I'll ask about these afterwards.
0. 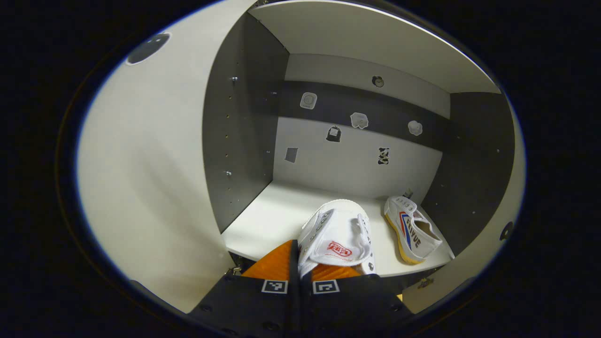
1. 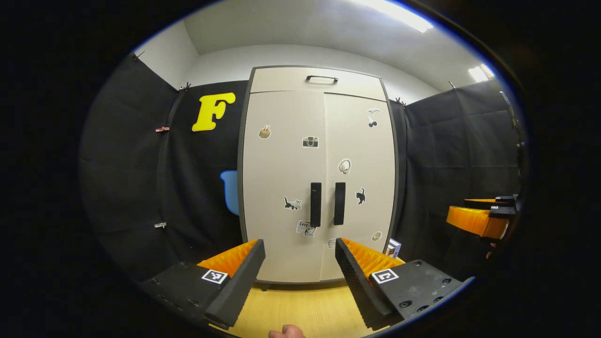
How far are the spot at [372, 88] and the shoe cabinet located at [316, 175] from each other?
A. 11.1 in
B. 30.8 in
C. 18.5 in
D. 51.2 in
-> C.
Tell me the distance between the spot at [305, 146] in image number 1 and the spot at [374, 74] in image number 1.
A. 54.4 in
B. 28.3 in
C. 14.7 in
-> A.
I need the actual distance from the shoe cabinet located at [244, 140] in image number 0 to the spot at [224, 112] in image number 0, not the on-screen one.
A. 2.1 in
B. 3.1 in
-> B.
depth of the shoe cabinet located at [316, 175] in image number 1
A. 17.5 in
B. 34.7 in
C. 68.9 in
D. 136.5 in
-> A.
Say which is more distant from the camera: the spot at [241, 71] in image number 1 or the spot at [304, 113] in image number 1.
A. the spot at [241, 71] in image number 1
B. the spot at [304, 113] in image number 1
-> A.
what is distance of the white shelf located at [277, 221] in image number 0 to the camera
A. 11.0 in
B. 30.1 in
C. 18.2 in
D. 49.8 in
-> A.
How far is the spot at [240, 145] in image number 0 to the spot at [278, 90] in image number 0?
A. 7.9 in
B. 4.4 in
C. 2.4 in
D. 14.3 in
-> A.
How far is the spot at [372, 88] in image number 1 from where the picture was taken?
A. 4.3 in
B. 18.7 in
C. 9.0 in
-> B.
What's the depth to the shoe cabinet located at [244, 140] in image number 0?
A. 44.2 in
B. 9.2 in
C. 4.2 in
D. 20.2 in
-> B.
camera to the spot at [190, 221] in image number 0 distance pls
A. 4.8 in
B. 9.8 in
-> A.
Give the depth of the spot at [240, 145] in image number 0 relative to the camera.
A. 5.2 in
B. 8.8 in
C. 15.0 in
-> B.
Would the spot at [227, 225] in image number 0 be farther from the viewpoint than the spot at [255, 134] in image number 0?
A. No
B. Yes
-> A.
